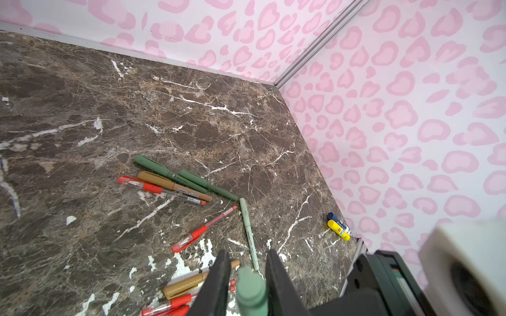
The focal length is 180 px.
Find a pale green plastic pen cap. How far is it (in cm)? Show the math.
Position in the image: (255, 293)
Opposite edges: (236, 291), (266, 291)
Span in pixels = 266 - 236 = 30 px
Real span ~ 1.4 cm
Depth = focal length * real span / span in pixels = 180 * 1.4 / 30 = 8.4 cm
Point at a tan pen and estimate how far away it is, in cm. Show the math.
Position in the image: (150, 177)
Opposite edges: (139, 173), (212, 199)
Span in pixels = sqrt((212 - 139)**2 + (199 - 173)**2) = 77 px
Real span ~ 13.6 cm
Depth = focal length * real span / span in pixels = 180 * 13.6 / 77 = 31.8 cm
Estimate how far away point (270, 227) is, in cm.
44.0
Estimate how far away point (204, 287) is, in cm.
6.7
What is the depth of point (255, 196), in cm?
45.1
